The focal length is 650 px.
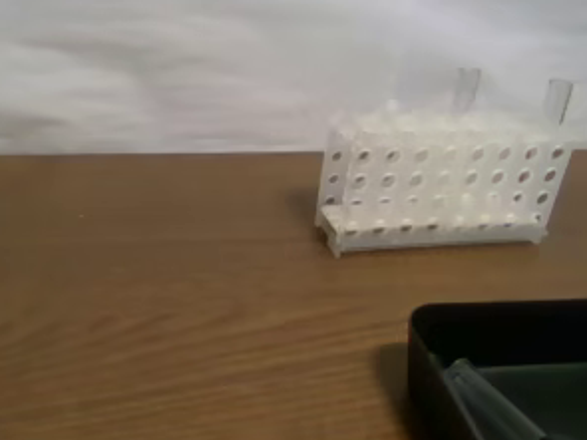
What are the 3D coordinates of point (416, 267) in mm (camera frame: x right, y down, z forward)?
(89, 36, 491)

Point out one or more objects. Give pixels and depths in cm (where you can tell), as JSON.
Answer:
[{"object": "rack", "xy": [442, 186], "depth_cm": 49.9}, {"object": "clear tube", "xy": [488, 413]}]

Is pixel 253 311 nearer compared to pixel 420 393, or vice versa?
pixel 420 393

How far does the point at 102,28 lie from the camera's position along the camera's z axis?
55.8 centimetres

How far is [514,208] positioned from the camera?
52.6 centimetres

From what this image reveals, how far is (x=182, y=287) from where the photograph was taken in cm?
43.4

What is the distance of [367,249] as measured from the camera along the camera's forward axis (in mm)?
505

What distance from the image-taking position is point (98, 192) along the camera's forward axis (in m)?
0.54

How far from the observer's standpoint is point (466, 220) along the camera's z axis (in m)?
0.52

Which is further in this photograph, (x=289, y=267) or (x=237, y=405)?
(x=289, y=267)

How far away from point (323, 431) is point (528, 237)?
283mm

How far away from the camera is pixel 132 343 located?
1.236 ft

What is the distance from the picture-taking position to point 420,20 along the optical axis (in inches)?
24.80

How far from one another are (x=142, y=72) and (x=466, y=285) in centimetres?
33.8

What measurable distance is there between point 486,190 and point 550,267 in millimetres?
76

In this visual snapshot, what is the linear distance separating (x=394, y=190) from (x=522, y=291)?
0.375 ft

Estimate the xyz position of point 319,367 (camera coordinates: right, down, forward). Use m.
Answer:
(0.014, 0.087, 0.381)

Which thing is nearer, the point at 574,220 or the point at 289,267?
the point at 289,267
